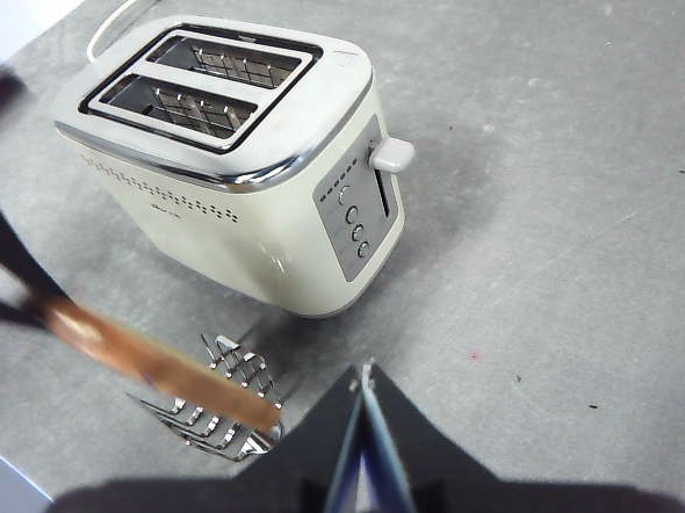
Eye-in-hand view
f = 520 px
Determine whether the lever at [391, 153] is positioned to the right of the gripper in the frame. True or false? true
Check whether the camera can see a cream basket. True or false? false
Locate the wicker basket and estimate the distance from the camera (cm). I can't find the wicker basket in this picture.
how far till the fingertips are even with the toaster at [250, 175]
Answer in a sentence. The approach-axis offset between the TCP and the toaster at [250, 175] is 21cm.
